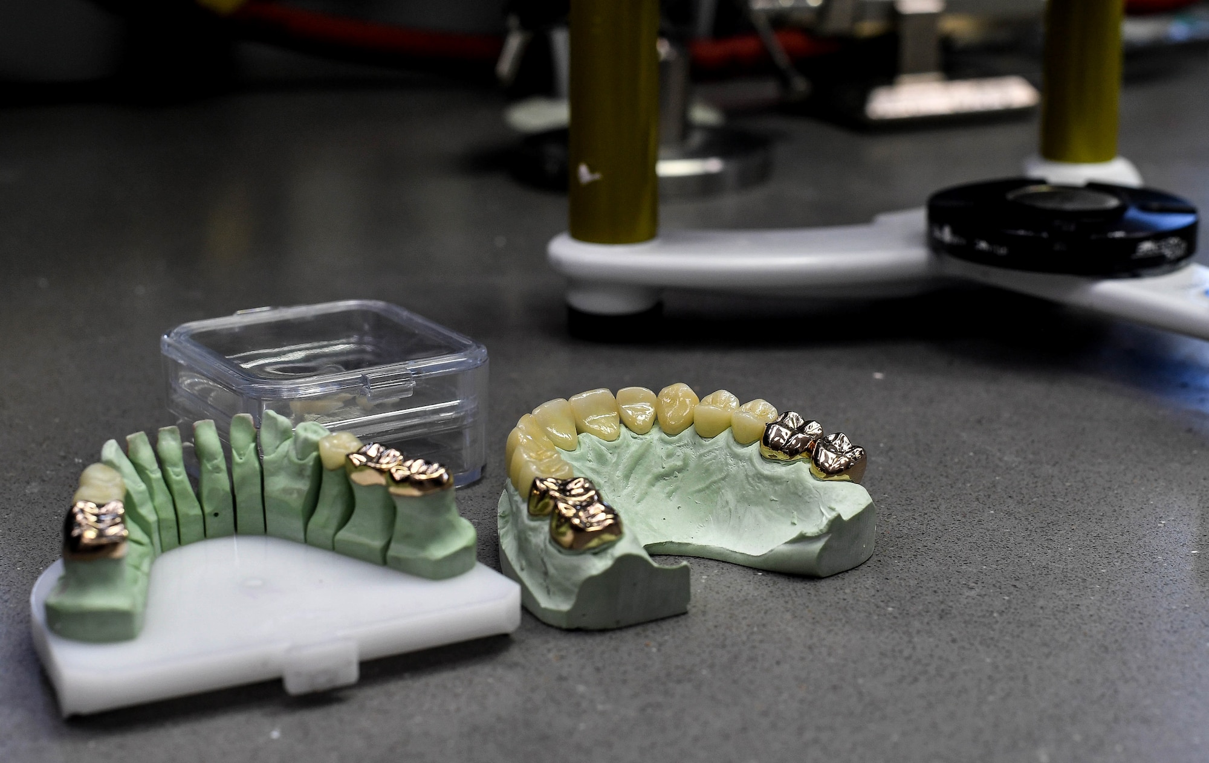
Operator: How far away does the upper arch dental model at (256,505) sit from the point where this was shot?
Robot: Depth: 33.8 cm.
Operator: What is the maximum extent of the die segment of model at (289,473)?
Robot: Looks like 2.0 cm.
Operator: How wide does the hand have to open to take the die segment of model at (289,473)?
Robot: Close to 0.9 cm.
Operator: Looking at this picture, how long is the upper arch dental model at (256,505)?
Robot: around 6.3 cm
